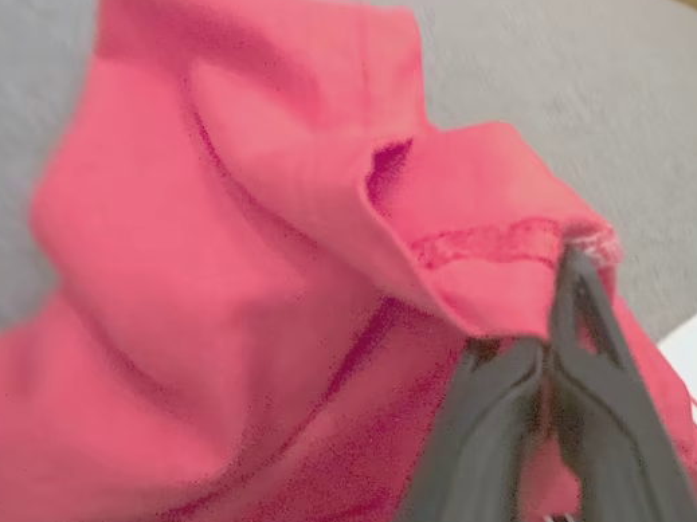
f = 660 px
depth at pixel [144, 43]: 0.208 meters
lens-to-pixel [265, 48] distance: 0.184 meters
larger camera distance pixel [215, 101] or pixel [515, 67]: pixel [515, 67]
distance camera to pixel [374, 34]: 0.189 meters
